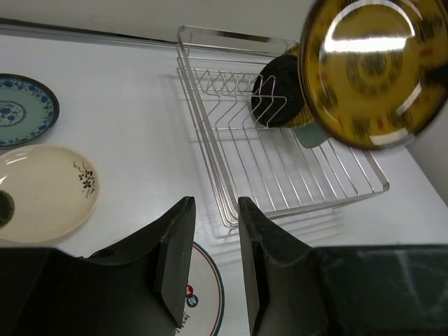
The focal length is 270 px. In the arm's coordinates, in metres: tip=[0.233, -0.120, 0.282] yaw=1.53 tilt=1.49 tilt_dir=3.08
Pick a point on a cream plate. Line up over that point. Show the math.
Cream plate: pixel (45, 191)
Going straight down, the gripper lands at: (156, 294)
Offset right in the picture ≈ -0.174 m
Offset up in the picture ≈ 0.125 m
Picture right, in the arm's axes = (cos(yaw), sin(yaw)) = (cos(1.53), sin(1.53)) = (0.041, 0.999)
Picture up, in the arm's axes = (-sin(yaw), cos(yaw)) = (-0.999, 0.041)
Move = offset right × picture right + offset up × picture up = -0.174 × (0.041, 0.999) + 0.125 × (-0.999, 0.041) = (-0.132, -0.169) m
Target = tip + move = (0.233, -0.120) + (-0.132, -0.169) = (0.101, -0.289) m
Distance to move = √((-0.132)² + (-0.169)²) = 0.214 m
Lined up before the move (within 0.02 m)? 0.214 ≥ 0.02, so no
